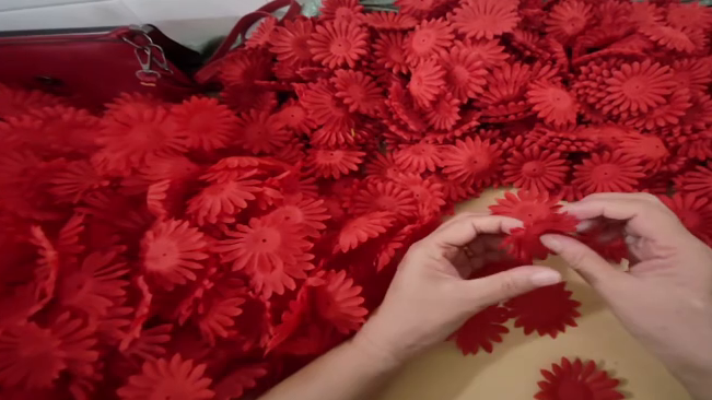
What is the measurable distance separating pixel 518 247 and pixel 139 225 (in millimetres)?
272

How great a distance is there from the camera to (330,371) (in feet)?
0.752

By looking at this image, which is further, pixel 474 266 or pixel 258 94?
pixel 258 94

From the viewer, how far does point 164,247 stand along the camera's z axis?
0.261 meters

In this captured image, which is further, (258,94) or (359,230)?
(258,94)

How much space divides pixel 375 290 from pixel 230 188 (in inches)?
5.93

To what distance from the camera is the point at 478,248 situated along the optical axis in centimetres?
25.9

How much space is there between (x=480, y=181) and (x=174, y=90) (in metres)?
0.332

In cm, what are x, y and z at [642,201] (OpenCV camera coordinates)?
(17.6, 0.2, 18.2)

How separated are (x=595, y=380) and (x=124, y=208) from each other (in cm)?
38.0

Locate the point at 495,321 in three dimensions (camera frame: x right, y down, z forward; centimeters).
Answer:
(10.9, 12.5, 26.1)

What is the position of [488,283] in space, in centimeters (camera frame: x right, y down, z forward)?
(8.0, 6.6, 19.9)

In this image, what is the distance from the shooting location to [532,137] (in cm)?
27.0

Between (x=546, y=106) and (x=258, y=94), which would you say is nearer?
(x=546, y=106)

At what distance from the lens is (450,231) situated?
23.7 centimetres

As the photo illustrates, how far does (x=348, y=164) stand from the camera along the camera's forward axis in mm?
326

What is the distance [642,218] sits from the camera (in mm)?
173

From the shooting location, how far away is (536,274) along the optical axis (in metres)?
0.187

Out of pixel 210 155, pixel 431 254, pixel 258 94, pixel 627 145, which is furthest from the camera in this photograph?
pixel 258 94

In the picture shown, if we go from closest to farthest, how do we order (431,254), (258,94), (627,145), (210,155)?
(431,254) → (627,145) → (210,155) → (258,94)

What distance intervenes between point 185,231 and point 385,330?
0.520 feet

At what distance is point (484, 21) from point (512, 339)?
0.352 meters

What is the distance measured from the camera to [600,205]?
7.48 inches
